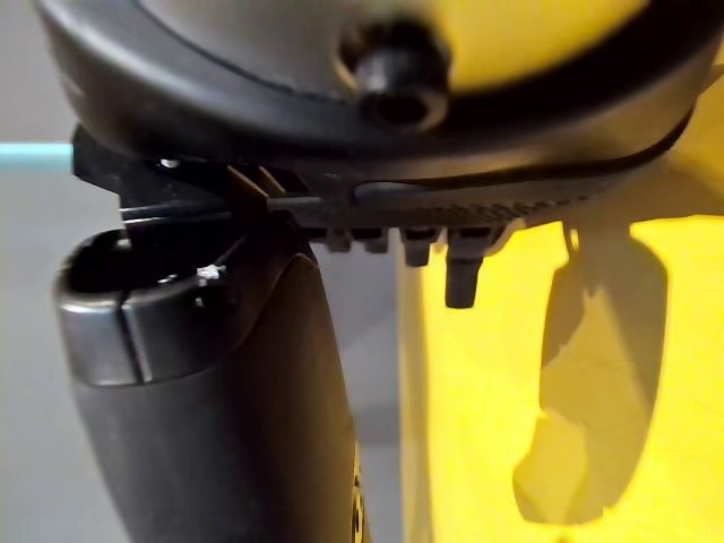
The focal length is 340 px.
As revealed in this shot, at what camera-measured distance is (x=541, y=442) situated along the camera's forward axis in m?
0.128

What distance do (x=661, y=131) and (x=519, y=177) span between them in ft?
0.083

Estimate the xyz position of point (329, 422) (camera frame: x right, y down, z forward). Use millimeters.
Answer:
(-9, 32, 75)

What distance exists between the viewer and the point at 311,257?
0.077 metres

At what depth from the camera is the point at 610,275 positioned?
102mm

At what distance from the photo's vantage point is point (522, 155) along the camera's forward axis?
0.063m

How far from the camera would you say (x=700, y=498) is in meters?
0.074

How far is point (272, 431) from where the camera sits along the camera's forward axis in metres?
0.058

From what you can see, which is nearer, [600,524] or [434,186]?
[434,186]

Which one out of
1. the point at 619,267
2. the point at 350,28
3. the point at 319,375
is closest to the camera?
the point at 350,28

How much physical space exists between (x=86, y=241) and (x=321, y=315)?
0.047 metres

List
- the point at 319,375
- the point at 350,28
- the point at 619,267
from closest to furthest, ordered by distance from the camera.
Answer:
the point at 350,28 < the point at 319,375 < the point at 619,267

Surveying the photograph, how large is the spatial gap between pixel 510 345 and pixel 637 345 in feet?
0.178

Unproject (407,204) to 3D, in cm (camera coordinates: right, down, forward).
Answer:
(0.9, -1.7, 7.8)

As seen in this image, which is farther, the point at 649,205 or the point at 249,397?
the point at 649,205

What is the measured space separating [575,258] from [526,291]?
0.026 m

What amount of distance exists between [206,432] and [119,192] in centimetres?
4.8

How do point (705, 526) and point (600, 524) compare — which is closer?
point (705, 526)

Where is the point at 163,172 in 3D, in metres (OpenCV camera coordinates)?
(-0.039, -0.020, 0.065)

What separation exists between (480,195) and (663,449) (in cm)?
8.0

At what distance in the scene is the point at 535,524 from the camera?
12.8cm

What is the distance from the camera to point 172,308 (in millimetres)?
44

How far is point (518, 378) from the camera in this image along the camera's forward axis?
0.462ft
